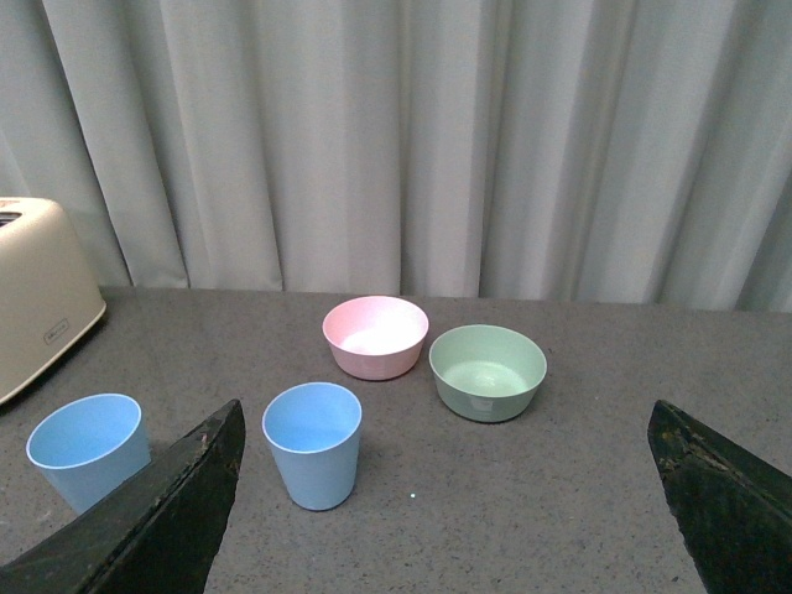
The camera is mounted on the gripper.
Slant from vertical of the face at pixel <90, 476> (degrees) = 9
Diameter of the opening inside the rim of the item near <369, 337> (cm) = 11.6
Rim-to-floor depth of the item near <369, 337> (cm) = 4.6
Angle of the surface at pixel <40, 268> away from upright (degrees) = 0
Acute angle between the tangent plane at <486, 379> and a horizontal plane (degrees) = 8
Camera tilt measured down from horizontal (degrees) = 29
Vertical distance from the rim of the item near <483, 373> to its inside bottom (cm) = 4.3
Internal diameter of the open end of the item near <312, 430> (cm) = 7.4
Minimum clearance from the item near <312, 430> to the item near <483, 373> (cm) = 10.2
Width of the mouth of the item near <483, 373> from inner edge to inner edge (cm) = 11.4
